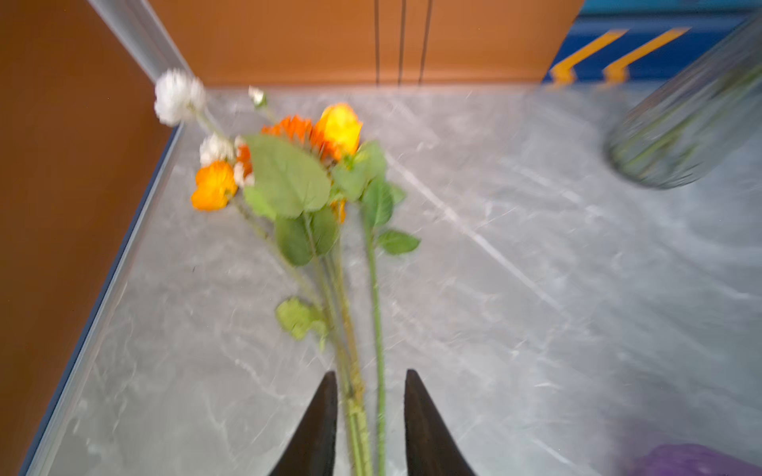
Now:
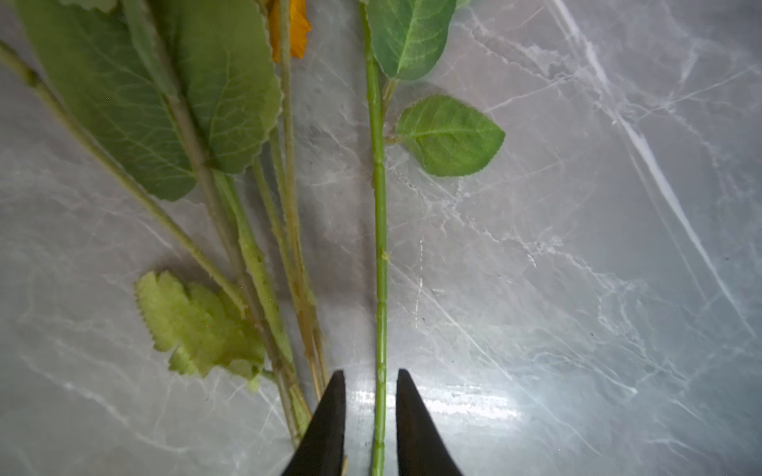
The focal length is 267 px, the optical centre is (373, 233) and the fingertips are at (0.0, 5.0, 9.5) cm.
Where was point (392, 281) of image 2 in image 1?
[381, 301]
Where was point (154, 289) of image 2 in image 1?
[285, 306]
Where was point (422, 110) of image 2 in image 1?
[386, 234]
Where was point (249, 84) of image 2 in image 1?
[330, 229]
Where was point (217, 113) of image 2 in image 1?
[320, 237]
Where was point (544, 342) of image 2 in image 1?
[459, 327]
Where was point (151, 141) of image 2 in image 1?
[300, 247]
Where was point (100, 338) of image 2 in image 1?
[255, 336]
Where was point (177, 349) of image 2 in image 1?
[292, 328]
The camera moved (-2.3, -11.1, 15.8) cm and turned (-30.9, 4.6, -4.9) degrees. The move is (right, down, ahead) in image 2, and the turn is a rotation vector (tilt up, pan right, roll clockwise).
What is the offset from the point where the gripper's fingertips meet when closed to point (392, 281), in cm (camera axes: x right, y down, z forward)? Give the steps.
Same point in image 1: (381, 301)
Lens distortion: small
Without the rotation = (381, 301) rotated by (30.9, -4.6, 4.9) degrees = (359, 153)
Shift in y = 153 − 281 = -128 px
Pixels from centre = 153 − 233 = -80 px
Depth = (focal length × move down − pixels from centre × move ahead) ÷ shift = (267 × (-11.1) − (-80) × 15.8) ÷ (-128) = (-2963.7 − (-1264)) ÷ (-128) = -1699.7 ÷ (-128) = 13.3 cm
Right of the camera ≈ 1.0 cm
Down from the camera ≈ 2.2 cm
From the fingertips = (right, down, depth) − fingertips = (1.0, 2.2, 13.3) − (0.0, 5.0, 9.5) = (1.0, -2.8, 3.8) cm
Between the fingers? no
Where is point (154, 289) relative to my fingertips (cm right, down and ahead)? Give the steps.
Same point in image 1: (285, 306)
Lens distortion: small
Without the rotation = (285, 306) rotated by (30.9, -4.6, 4.9) degrees = (259, 149)
Shift in y = 149 − 289 = -140 px
Pixels from centre = 149 − 233 = -84 px
Depth = (focal length × move down − pixels from centre × move ahead) ÷ shift = (267 × (-11.1) − (-84) × 15.8) ÷ (-140) = (-2963.7 − (-1327.2)) ÷ (-140) = -1636.5 ÷ (-140) = 11.7 cm
Right of the camera = (x − centre x) × depth ÷ focal length = (154 − 373) × 11.7 ÷ 267 = -9.6 cm
Down from the camera = (y − centre y) × depth ÷ focal length = (289 − 233) × 11.7 ÷ 267 = 2.5 cm
From the fingertips = (right, down, depth) − fingertips = (-9.6, 2.5, 11.7) − (0.0, 5.0, 9.5) = (-9.6, -2.5, 2.2) cm
Between the fingers? no
